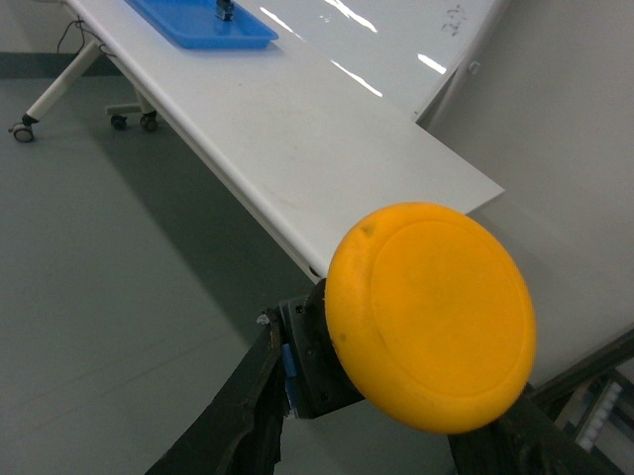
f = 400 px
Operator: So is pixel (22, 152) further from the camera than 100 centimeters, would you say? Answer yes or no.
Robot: Yes
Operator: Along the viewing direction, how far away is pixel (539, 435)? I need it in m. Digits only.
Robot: 0.067
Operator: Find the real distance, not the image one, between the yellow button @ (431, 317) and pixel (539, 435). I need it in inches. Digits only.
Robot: 1.2
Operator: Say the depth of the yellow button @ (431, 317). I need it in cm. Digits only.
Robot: 6.1
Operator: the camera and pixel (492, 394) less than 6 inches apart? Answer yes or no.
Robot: Yes
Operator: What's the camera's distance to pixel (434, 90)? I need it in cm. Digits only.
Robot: 86.1
